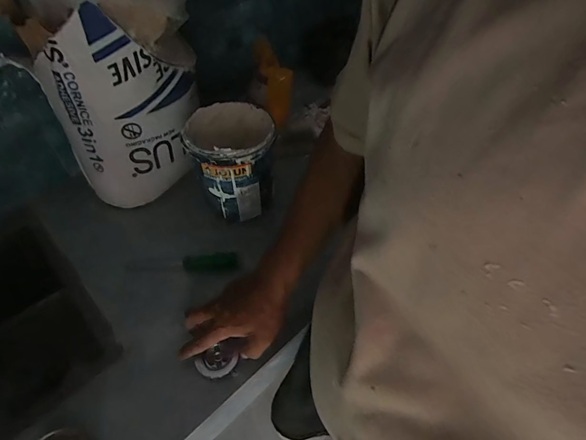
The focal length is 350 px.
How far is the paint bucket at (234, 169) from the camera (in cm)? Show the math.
Edges: (228, 102), (228, 220)
Physical size ≈ 21.6 cm
Size in pixels = 220 - 102 = 118 px
Depth = focal length × physical size / size in pixels = 350 × 21.6 / 118 = 64.1 cm
